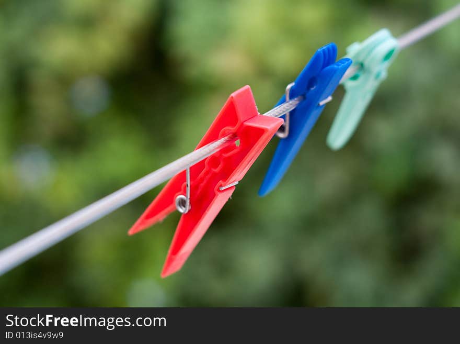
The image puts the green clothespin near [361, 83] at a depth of 37.5 cm.
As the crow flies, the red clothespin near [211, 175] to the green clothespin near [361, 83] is 10.0 cm.
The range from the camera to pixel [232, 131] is 30.8 cm.
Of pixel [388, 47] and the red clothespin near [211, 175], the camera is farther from pixel [388, 47].
